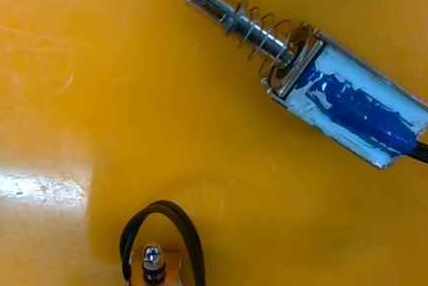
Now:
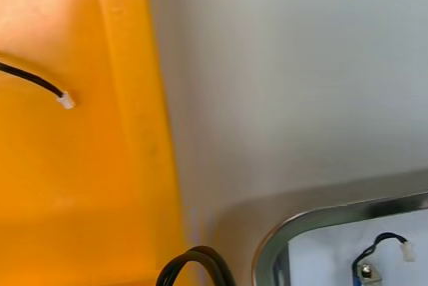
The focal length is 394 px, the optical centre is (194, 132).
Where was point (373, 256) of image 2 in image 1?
out of view
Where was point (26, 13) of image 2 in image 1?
out of view
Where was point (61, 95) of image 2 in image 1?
out of view
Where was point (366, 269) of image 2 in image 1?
out of view
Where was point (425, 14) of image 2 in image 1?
out of view
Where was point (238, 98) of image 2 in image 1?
out of view
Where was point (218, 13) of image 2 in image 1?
out of view
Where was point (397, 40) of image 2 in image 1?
out of view
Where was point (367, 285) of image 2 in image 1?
out of view
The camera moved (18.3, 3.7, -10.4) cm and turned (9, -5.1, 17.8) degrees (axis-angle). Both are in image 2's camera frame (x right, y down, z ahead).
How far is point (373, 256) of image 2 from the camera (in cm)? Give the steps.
In image 1: out of view, so can't triangulate
Depth ≈ 25.0 cm
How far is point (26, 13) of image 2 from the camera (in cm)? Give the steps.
In image 1: out of view, so can't triangulate
Depth ≈ 19.1 cm
